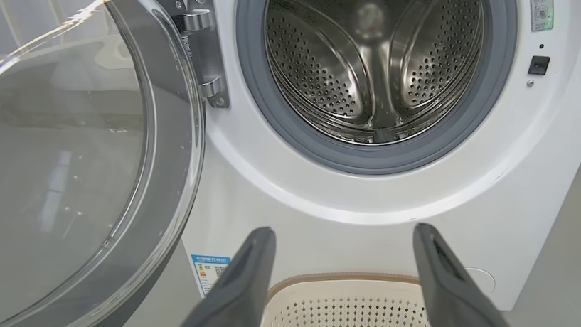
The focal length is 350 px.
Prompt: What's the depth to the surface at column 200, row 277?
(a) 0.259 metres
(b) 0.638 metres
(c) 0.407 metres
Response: (b) 0.638 metres

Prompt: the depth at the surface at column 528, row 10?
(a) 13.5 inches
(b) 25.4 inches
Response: (a) 13.5 inches

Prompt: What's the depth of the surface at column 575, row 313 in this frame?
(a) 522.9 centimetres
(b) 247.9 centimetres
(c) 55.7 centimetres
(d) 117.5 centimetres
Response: (c) 55.7 centimetres

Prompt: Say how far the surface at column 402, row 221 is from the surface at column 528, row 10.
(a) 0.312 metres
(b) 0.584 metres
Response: (a) 0.312 metres

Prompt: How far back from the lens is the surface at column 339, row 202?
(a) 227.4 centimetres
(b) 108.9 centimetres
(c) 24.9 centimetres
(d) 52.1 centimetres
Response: (d) 52.1 centimetres

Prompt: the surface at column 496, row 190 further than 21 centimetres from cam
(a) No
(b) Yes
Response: (b) Yes

